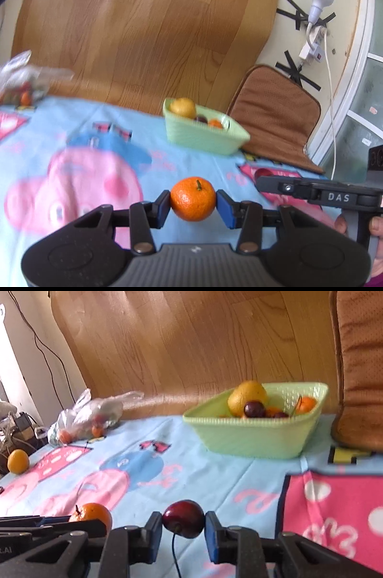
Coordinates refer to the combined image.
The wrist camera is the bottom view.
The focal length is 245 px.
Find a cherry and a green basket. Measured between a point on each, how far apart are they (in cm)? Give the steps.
Cherry: at (183, 518), depth ~ 13.9 cm
Green basket: at (257, 436), depth ~ 25.0 cm
Gap across the image ~ 9.8 cm
Depth gap = 25.0 - 13.9 = 11.1 cm
Distance = sqrt(gap across the image**2 + depth gap**2) = sqrt(9.8**2 + 11.1**2) = 14.8 cm
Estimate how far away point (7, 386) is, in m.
0.910
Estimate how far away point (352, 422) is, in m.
0.264
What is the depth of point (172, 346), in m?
0.479
